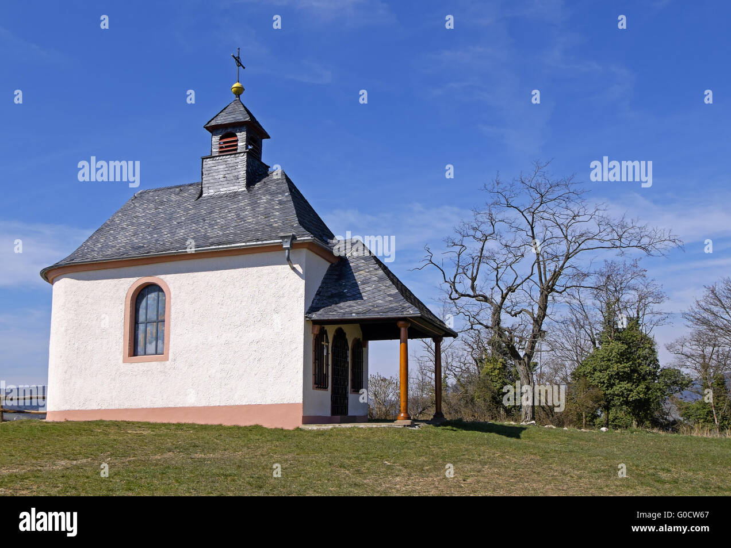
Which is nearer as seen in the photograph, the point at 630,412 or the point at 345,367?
the point at 345,367

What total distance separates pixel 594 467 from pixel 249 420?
27.6ft

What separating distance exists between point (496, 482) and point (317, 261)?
891 cm

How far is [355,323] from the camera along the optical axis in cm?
1733

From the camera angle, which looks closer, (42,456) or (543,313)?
(42,456)

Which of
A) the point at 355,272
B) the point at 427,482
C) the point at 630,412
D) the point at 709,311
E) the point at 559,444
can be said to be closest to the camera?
the point at 427,482

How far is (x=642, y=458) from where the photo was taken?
538 inches

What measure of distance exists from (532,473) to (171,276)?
1111cm

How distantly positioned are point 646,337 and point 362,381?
11842mm

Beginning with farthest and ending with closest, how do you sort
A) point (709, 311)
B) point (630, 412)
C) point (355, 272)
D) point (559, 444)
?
point (709, 311) > point (630, 412) > point (355, 272) > point (559, 444)

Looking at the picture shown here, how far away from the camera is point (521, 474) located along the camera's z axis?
11.0 m

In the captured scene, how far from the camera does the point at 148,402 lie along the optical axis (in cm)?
1757

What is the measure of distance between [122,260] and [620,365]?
18069mm

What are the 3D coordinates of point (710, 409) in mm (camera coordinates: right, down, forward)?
(13960, 5500, 26735)

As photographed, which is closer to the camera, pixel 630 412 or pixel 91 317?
pixel 91 317

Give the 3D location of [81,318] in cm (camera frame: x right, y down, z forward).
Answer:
(-811, 128, 1878)

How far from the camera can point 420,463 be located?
11.5 m

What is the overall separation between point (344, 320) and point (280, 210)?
14.0 ft

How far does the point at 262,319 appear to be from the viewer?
16.8 metres

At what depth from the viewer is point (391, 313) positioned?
52.3ft

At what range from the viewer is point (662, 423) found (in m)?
26.1

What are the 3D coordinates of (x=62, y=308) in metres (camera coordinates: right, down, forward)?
(-8.81, 1.00, 19.12)

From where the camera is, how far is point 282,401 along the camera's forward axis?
16308 mm
